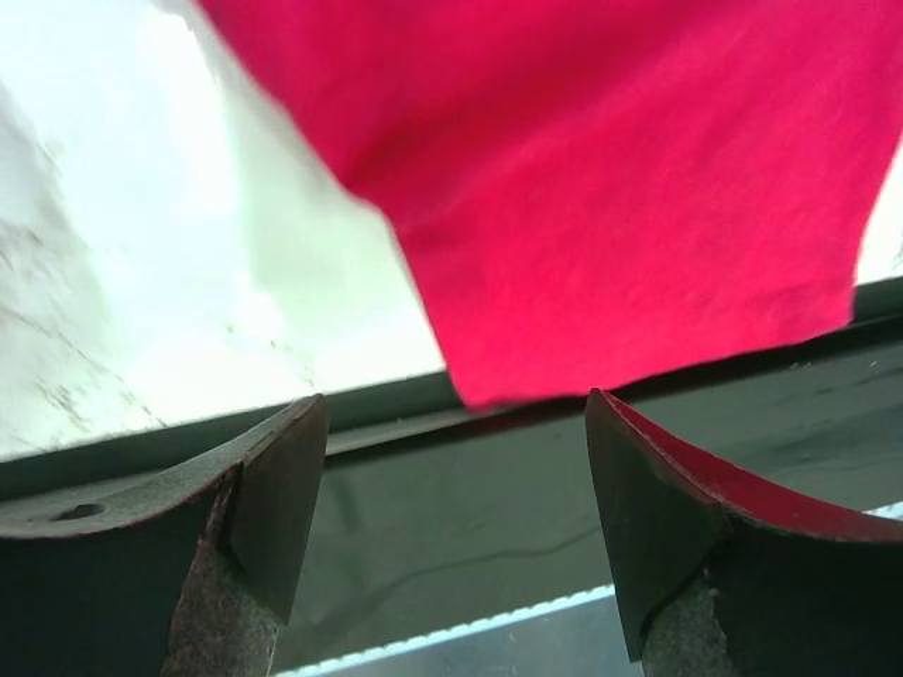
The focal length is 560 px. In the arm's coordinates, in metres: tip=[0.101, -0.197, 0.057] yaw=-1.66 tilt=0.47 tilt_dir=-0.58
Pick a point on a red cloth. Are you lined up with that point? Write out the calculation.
Red cloth: pixel (625, 189)
Going straight down, the gripper lands at: (418, 326)
Gap right in the image ≈ 0.071 m
Gap up in the image ≈ 0.046 m
Image right, in the arm's axes = (cos(yaw), sin(yaw)) = (cos(-1.66), sin(-1.66)) = (-0.089, -0.996)
Image up, in the arm's axes = (-sin(yaw), cos(yaw)) = (0.996, -0.089)
Move = gap right × image right + gap up × image up = 0.071 × (-0.089, -0.996) + 0.046 × (0.996, -0.089) = (0.039, -0.075) m
New position = tip + move = (0.101, -0.197) + (0.039, -0.075) = (0.140, -0.272) m
Length of the move = √(0.039² + (-0.075)²) = 0.085 m
Lined up (within 0.02 m)? 0.085 ≥ 0.02, so no
